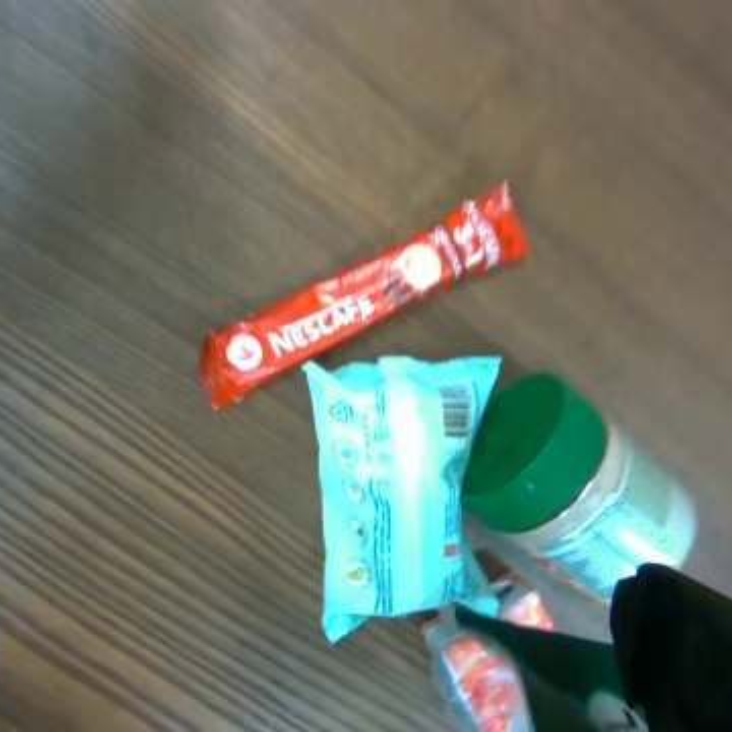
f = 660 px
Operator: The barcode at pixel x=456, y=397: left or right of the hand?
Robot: Right, that's it.
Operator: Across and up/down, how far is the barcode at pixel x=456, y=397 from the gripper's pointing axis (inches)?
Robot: You'd move 2.4 in to the right and 2.3 in down.
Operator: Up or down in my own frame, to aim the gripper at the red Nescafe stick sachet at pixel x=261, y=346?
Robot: Go down.
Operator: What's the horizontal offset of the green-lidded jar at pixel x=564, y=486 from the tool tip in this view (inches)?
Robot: Roughly 3.8 in to the right.
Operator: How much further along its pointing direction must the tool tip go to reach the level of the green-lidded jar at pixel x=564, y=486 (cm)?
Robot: Around 13.1 cm to go.
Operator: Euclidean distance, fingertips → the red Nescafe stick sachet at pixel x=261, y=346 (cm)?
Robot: About 18.8 cm.
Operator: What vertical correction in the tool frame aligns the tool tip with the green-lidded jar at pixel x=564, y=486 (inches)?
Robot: It's 3.0 in down in the gripper's frame.
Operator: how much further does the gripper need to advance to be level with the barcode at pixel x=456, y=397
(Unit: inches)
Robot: Around 6.6 in forward.
